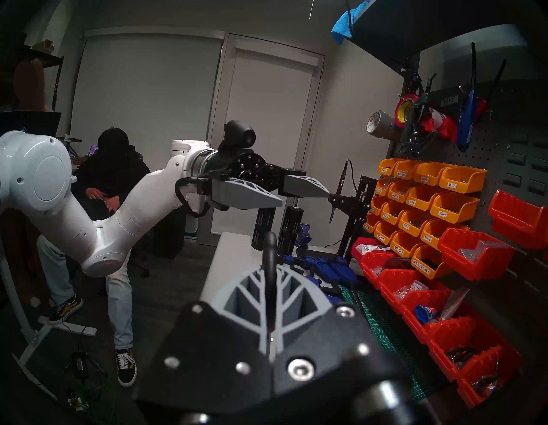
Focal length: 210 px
Euclidean the surface at (158,161)–the surface at (220,153) - 8 feet
the surface at (220,153) depth - 1 foot
dist the surface at (261,211) to the surface at (144,160) - 7 feet
the surface at (158,161) depth estimate - 7 feet
